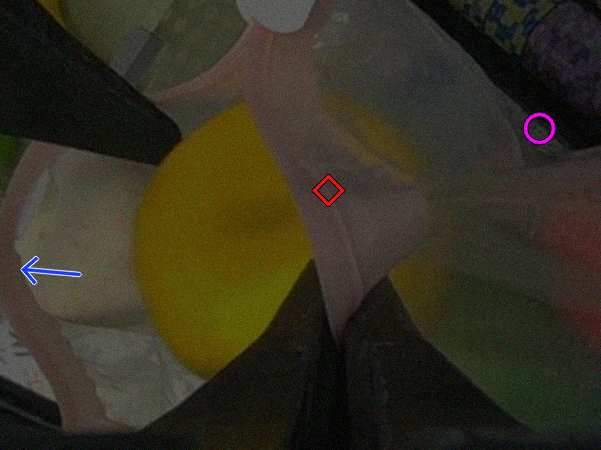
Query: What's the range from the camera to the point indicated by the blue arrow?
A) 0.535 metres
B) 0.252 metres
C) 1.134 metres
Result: B) 0.252 metres
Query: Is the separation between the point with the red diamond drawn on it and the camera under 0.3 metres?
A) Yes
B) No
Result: A) Yes
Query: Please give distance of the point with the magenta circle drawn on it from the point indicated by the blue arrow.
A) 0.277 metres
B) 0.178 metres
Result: A) 0.277 metres
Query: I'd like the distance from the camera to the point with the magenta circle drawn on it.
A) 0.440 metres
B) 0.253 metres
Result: A) 0.440 metres
